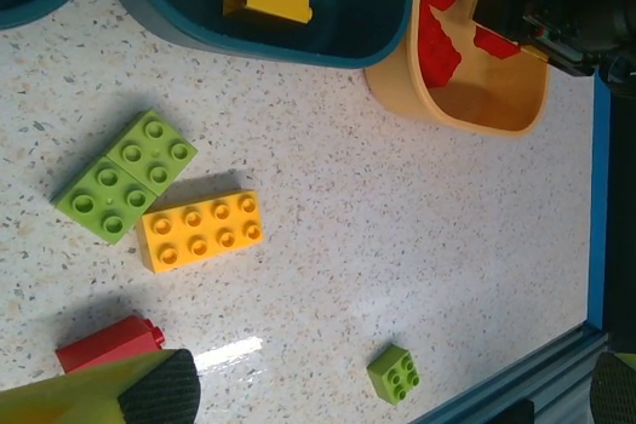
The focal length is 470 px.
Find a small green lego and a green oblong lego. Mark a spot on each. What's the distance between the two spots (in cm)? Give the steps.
Small green lego: pixel (396, 373), depth ≈ 36.2 cm
Green oblong lego: pixel (124, 177), depth ≈ 22.9 cm
Gap across the image ≈ 19.8 cm
Depth gap = 36.2 - 22.9 = 13.3 cm
Distance = √(gap across the image² + depth gap²) = √(19.8² + 13.3²) = 23.9 cm
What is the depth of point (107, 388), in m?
0.072
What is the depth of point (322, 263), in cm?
33.6
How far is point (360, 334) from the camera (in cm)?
36.5
